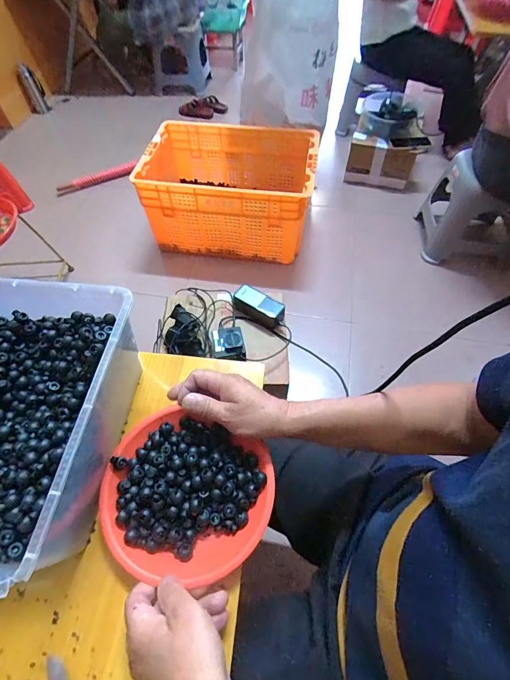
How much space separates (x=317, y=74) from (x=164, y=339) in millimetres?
1107

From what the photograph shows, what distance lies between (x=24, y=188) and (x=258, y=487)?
166.9 centimetres

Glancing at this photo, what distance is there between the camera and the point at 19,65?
1874mm

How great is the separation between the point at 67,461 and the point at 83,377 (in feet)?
0.416

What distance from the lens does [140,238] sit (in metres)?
1.584

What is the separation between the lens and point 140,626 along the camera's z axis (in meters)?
0.291

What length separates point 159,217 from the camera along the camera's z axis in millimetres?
1173

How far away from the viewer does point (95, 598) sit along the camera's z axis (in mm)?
364

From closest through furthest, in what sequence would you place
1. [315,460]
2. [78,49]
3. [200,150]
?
[315,460] < [200,150] < [78,49]

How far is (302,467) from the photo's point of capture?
53.7cm

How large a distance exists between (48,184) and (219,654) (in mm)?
1754

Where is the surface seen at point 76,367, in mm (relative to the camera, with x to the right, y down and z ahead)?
(-215, 34, 417)

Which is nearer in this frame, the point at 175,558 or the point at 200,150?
the point at 175,558

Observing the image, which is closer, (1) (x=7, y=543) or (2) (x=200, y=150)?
(1) (x=7, y=543)

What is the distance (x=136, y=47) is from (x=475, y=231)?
2.200 metres

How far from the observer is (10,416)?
0.406m

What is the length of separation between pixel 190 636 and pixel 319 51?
1520mm

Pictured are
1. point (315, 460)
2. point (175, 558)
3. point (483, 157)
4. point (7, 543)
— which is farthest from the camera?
point (483, 157)

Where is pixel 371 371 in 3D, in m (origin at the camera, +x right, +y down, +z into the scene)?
(0.366, 0.100, 1.087)

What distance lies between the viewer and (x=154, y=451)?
419 mm

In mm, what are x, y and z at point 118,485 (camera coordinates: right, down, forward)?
(-160, 170, 404)

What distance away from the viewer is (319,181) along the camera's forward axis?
4.913 ft

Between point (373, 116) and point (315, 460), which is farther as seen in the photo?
point (373, 116)
